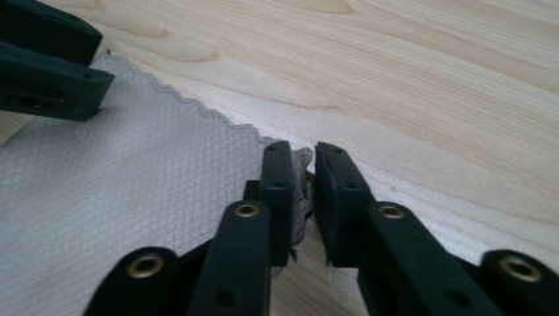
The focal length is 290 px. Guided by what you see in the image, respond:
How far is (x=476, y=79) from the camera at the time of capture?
0.134 metres

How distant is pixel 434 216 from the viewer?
0.350ft

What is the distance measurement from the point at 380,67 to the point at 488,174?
6.6 cm

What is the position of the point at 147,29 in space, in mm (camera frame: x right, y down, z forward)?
(-71, -69, 153)

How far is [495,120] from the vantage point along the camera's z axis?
12.4 cm

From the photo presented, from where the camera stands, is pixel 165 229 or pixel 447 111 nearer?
pixel 165 229

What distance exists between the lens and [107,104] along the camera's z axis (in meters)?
0.131

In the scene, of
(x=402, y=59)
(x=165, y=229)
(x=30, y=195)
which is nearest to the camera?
(x=165, y=229)

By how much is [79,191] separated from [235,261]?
0.308 feet

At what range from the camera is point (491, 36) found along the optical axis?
0.478 feet

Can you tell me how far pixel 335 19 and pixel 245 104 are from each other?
0.235 feet

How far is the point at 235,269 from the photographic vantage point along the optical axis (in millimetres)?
52

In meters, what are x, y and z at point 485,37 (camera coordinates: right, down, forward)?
(0.106, -0.062, 0.145)

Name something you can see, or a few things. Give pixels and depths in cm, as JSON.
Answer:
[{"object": "cloth", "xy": [119, 171], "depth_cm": 11.7}]

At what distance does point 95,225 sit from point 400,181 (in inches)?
4.66

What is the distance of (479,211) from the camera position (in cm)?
10.7

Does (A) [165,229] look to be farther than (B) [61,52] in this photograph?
No

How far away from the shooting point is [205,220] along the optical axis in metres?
0.093
